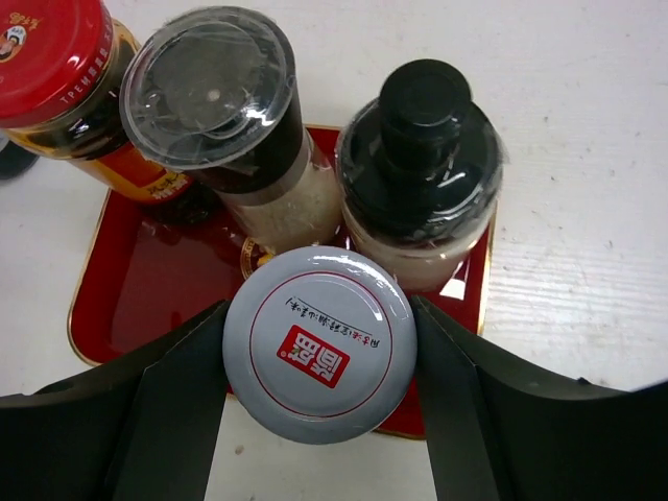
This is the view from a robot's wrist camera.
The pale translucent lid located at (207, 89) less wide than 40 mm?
no
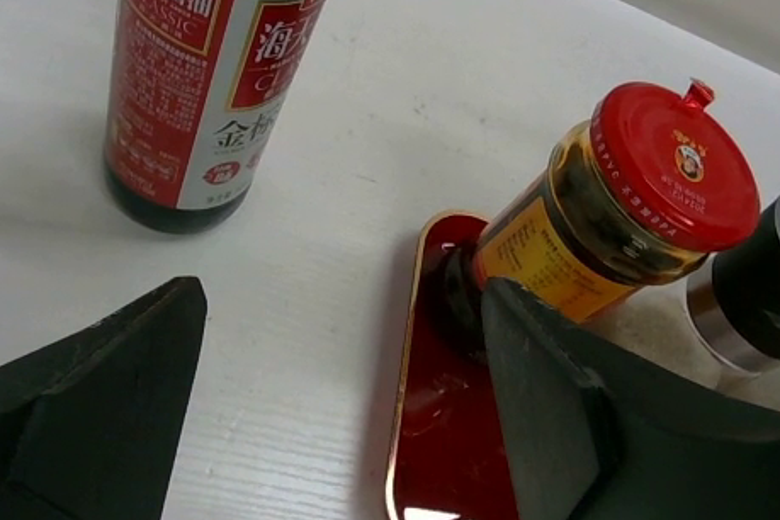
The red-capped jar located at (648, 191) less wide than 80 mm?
yes
